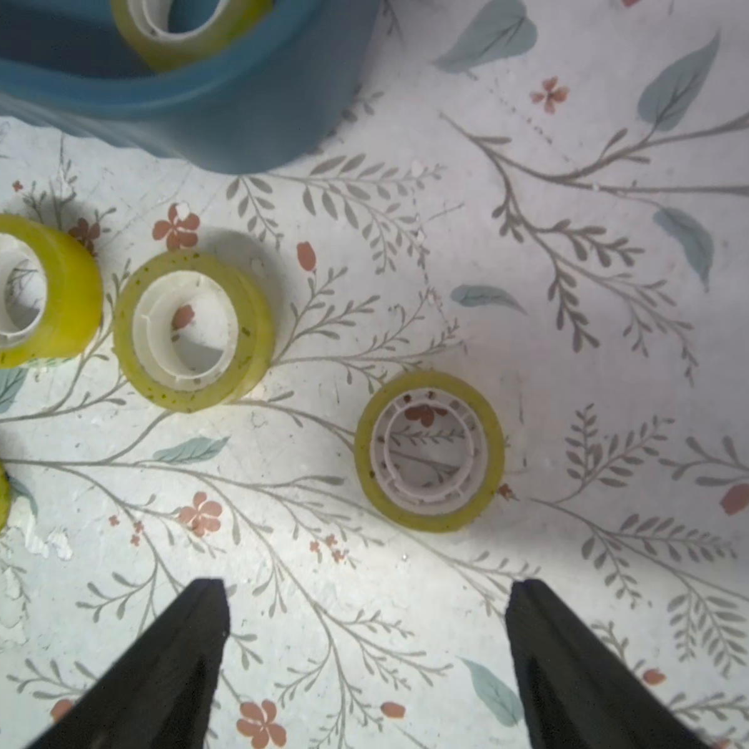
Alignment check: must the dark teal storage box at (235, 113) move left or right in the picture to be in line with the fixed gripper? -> Right
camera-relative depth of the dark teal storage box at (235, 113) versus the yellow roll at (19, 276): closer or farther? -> Closer
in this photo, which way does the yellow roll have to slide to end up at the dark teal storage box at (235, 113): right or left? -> Right
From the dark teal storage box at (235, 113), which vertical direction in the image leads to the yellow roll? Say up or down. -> Down
